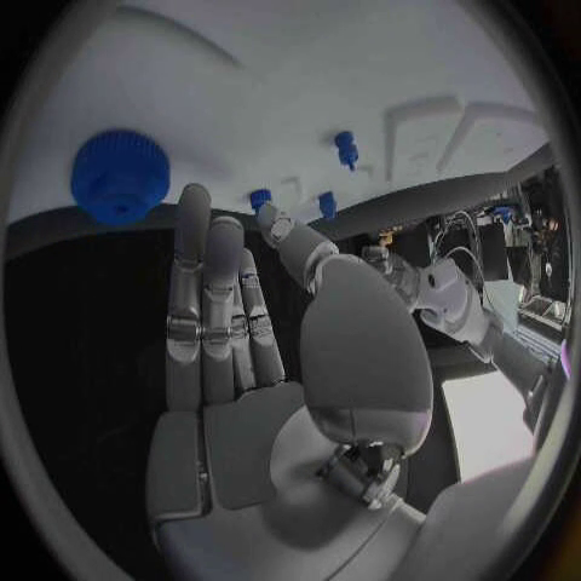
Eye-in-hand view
3D dist the point at (249, 177) to the point at (280, 166) ... 0.026 m
the point at (224, 207)–the point at (396, 167) distance ... 0.177 m
farther from lens, the point at (224, 207) or the point at (226, 128) ... The point at (224, 207)
